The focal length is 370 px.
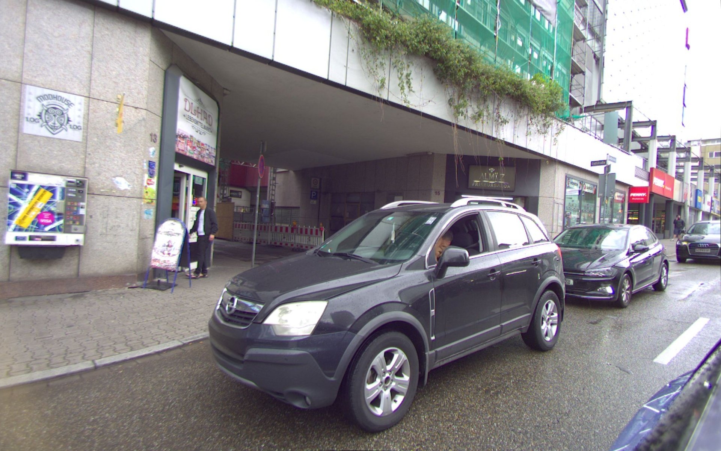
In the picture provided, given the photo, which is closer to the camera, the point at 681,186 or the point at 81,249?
the point at 81,249

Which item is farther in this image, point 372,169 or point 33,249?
point 372,169

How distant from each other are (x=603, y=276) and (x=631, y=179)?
18.1 metres

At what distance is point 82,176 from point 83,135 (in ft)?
2.04

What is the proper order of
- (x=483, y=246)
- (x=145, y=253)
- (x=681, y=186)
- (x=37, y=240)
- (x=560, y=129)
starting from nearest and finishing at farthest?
(x=483, y=246) → (x=37, y=240) → (x=145, y=253) → (x=560, y=129) → (x=681, y=186)

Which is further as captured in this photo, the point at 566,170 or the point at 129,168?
the point at 566,170

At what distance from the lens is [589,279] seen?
653 centimetres

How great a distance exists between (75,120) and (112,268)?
92.7 inches

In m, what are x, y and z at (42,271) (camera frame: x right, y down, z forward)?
(-4.83, 0.75, 5.75)

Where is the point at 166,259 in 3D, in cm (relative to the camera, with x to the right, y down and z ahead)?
(-329, 64, 650)

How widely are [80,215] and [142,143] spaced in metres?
1.53

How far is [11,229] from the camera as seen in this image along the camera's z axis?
534 cm

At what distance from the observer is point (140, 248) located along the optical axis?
6591mm

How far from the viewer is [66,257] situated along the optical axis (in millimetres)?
5920

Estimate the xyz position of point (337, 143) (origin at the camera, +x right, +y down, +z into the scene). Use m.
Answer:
(-0.79, -3.19, 15.92)

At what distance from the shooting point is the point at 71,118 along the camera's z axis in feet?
19.4

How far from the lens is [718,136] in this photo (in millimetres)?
79703

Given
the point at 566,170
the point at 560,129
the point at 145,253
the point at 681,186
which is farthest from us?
the point at 681,186

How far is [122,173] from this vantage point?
636cm

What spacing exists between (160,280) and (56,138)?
2732mm

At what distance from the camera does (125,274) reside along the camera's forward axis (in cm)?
638

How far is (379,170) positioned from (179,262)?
12776 mm

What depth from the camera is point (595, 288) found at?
6.43m
